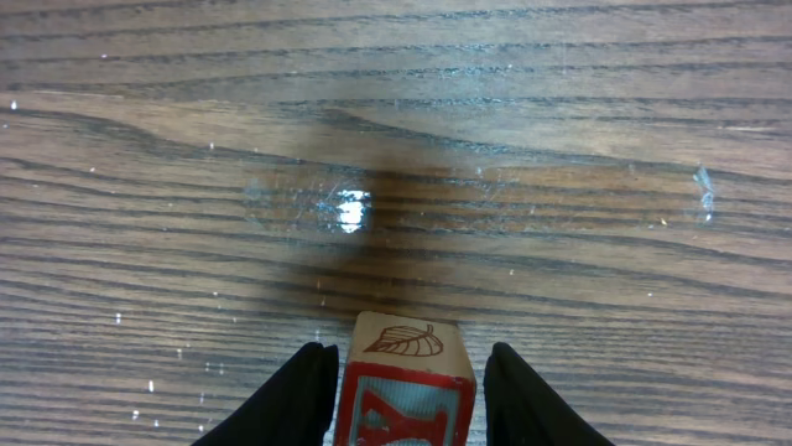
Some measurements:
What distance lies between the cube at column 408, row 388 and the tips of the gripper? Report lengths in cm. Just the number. 1.1
